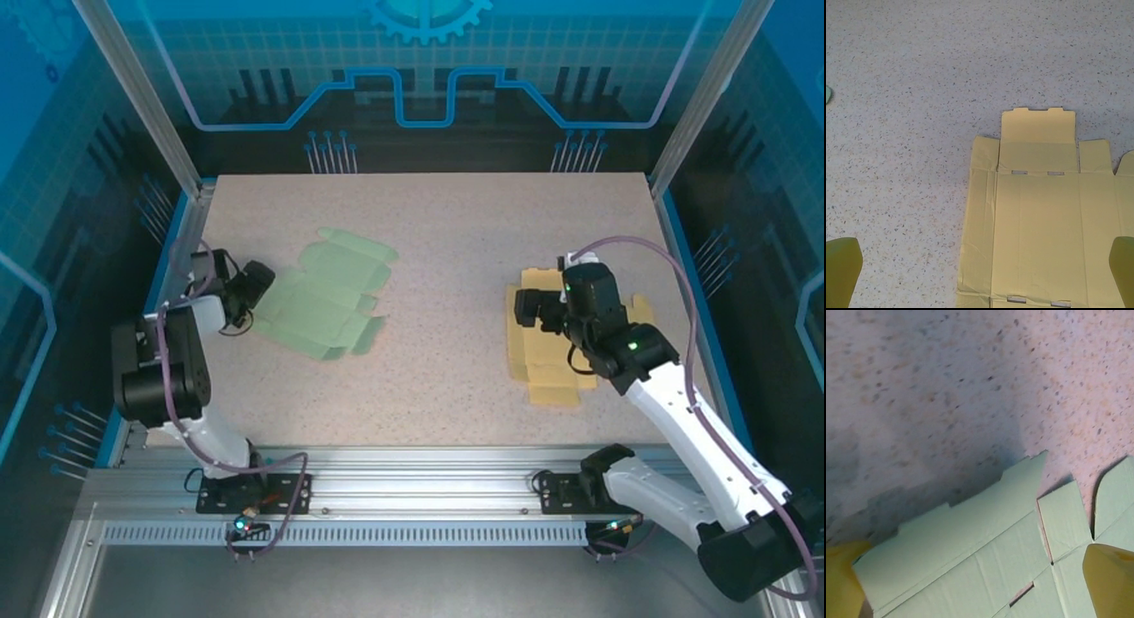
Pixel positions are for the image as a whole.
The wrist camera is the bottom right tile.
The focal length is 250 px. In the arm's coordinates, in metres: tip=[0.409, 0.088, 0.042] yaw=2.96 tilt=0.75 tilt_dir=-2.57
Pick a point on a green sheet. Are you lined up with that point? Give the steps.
Green sheet: pixel (980, 560)
Where the gripper would land if it went straight down: (949, 540)
Gap right in the image: about 0.020 m
Gap up in the image: about -0.015 m
Image right, in the arm's axes = (cos(yaw), sin(yaw)) = (cos(2.96), sin(2.96)) = (-0.984, 0.181)
Image up, in the arm's axes = (-sin(yaw), cos(yaw)) = (-0.181, -0.984)
Move = gap right * image right + gap up * image up = 0.020 * (-0.984, 0.181) + (-0.015) * (-0.181, -0.984) = (-0.017, 0.018) m
New position = tip + move = (0.409, 0.088) + (-0.017, 0.018) = (0.392, 0.106) m
Distance to move = sqrt((-0.017)^2 + 0.018^2) = 0.025 m
Lined up (within 0.02 m)? 0.025 >= 0.02, so no
